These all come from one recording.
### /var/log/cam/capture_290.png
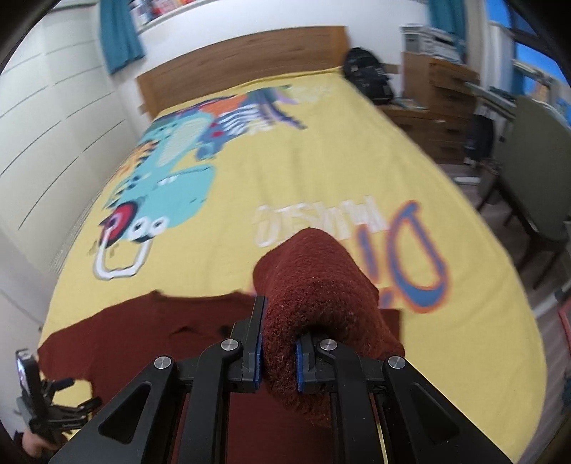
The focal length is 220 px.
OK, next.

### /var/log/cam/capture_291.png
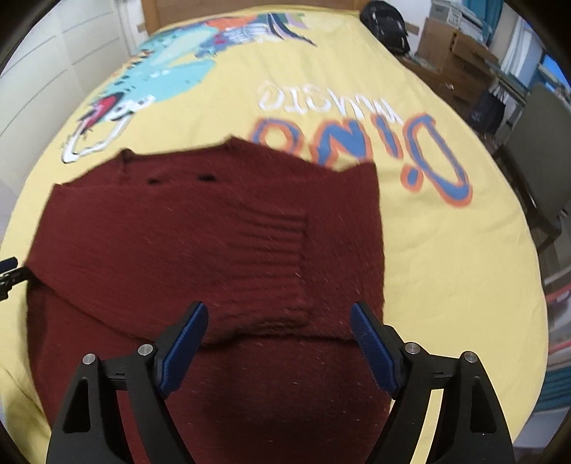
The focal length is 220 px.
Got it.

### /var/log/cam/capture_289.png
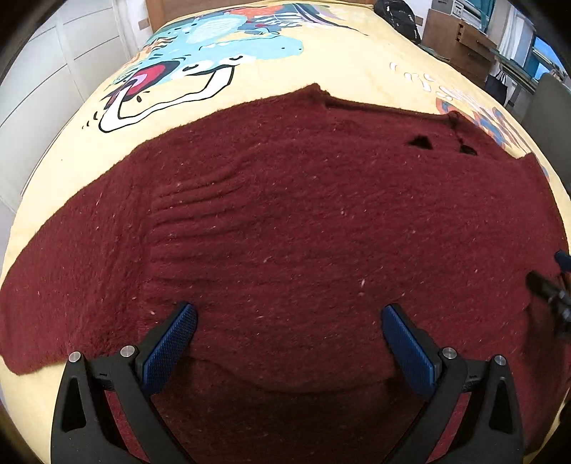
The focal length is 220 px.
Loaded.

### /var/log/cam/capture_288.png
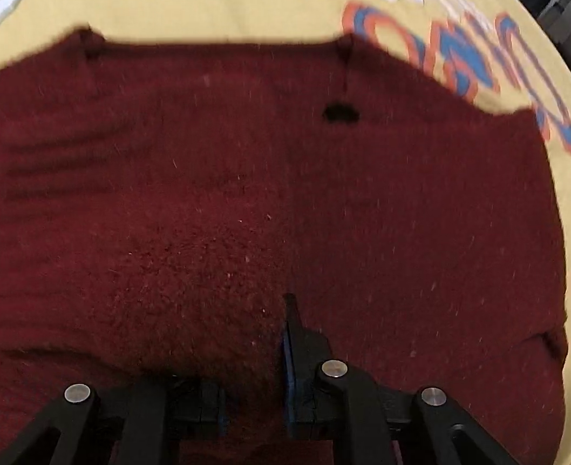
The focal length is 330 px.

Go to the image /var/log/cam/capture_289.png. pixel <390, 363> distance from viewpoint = 3.6 inches
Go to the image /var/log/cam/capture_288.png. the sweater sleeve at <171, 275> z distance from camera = 3.3 inches
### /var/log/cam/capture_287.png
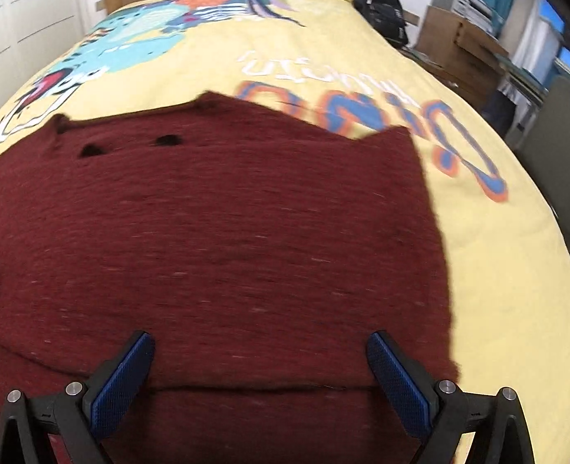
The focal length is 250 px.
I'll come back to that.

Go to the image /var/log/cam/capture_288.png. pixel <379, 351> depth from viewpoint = 6.1 inches
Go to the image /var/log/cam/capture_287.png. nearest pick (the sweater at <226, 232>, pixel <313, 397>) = pixel <313, 397>
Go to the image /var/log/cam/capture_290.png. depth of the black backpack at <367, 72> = 39.6 inches
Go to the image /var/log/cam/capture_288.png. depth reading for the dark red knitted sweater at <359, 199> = 6.8 inches
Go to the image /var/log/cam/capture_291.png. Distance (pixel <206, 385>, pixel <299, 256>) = 5.4 inches
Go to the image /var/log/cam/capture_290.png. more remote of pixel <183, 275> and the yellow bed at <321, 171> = the yellow bed at <321, 171>
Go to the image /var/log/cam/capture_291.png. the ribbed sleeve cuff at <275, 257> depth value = 7.3 inches
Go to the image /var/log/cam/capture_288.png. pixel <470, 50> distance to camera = 10.3 inches
